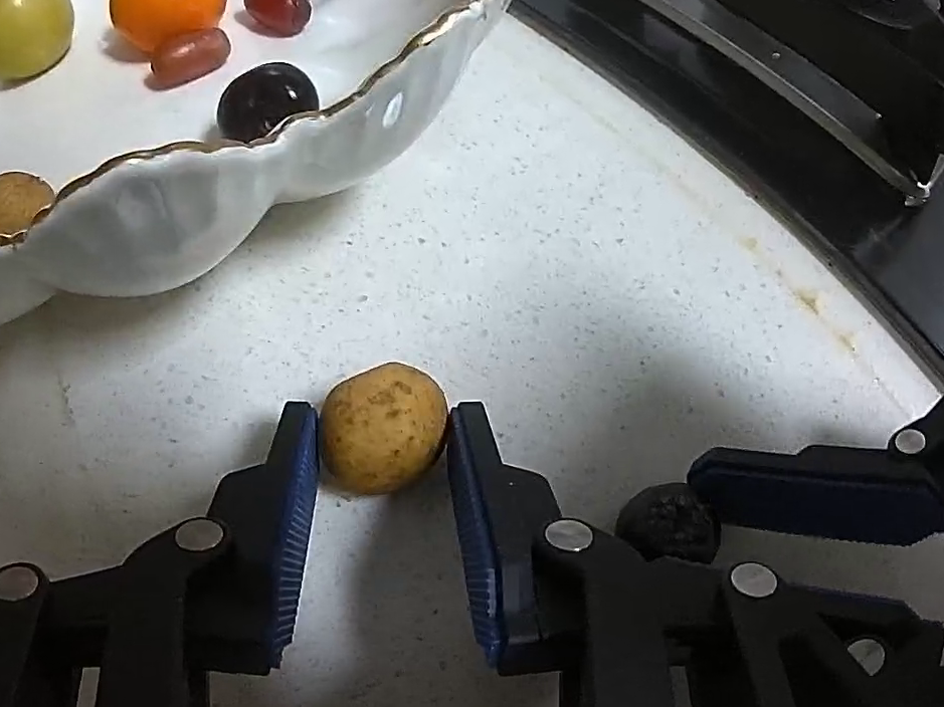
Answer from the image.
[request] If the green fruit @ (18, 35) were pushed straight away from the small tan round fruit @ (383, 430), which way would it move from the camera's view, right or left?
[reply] left
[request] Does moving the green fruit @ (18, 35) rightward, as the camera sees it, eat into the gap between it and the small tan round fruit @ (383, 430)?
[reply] yes
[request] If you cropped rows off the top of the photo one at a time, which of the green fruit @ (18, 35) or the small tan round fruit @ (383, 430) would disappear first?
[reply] the green fruit
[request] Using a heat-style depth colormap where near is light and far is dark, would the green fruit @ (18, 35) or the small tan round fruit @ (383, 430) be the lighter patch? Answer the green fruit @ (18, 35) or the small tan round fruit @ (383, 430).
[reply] the small tan round fruit
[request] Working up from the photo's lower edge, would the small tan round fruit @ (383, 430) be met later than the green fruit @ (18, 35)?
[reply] no
